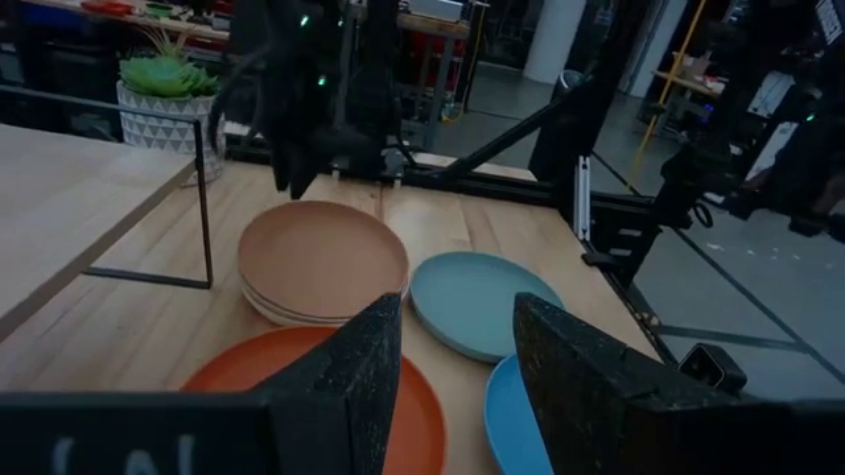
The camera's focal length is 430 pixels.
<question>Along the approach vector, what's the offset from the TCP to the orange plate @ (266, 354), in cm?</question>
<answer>Close to 21.3 centimetres.</answer>
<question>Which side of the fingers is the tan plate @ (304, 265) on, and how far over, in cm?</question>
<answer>Probably 14.6 centimetres left.</answer>
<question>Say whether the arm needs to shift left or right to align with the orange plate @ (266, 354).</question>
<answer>For the orange plate @ (266, 354), it's left.</answer>
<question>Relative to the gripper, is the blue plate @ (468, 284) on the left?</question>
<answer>no</answer>
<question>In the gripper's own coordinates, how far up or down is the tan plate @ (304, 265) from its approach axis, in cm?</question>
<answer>Move 13.3 centimetres down.</answer>
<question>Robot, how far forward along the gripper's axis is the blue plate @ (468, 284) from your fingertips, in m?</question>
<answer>About 0.392 metres.</answer>
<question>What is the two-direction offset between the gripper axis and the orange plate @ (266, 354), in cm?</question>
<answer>You'd move 14.7 centimetres left and 16.0 centimetres down.</answer>
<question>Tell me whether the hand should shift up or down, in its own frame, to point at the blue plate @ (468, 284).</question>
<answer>Move down.</answer>
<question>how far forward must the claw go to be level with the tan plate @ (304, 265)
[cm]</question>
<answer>The tan plate @ (304, 265) is 34.2 centimetres ahead.</answer>
